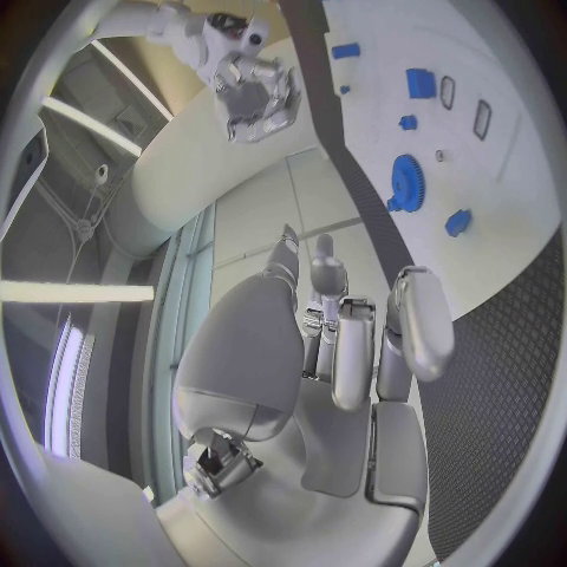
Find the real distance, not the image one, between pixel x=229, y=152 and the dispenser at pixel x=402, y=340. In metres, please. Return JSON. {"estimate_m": null}
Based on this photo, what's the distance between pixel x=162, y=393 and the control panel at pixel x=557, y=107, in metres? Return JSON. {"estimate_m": null}
